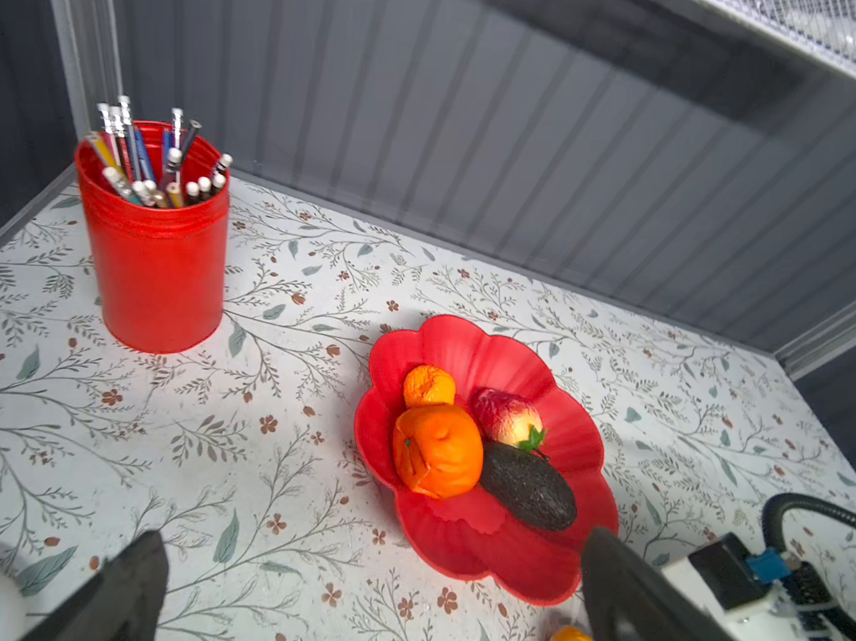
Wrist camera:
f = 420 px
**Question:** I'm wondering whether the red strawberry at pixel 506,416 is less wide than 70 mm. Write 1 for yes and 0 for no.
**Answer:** 1

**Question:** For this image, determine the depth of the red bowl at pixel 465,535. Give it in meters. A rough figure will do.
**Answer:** Estimated at 0.36 m.

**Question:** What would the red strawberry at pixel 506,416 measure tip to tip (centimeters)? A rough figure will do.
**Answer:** Probably 8 cm.

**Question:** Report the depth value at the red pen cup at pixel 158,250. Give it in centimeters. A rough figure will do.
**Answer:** Close to 30 cm.

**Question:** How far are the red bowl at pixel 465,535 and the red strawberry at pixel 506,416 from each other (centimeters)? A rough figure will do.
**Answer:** Close to 11 cm.

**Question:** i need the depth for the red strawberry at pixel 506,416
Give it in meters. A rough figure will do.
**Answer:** Around 0.41 m.

